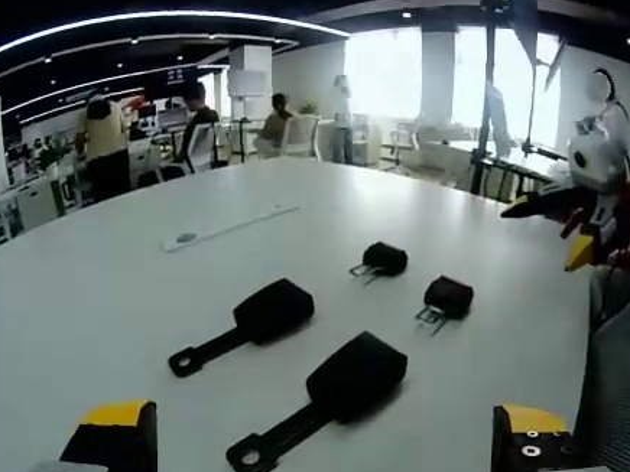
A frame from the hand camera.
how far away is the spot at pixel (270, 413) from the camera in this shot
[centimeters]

20.7cm.

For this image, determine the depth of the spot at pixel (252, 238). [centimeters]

49.2cm.

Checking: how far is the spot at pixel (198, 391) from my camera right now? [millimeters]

223mm.

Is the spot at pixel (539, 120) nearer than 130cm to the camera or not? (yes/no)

No.

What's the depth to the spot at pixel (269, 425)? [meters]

0.198m.

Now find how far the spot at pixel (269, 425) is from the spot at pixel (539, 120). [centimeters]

382.1cm.

